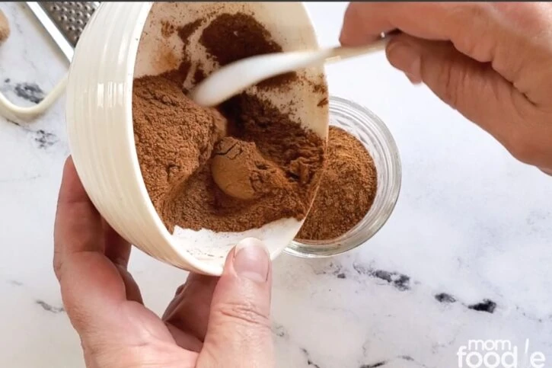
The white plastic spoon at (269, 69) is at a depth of 38.9 centimeters.
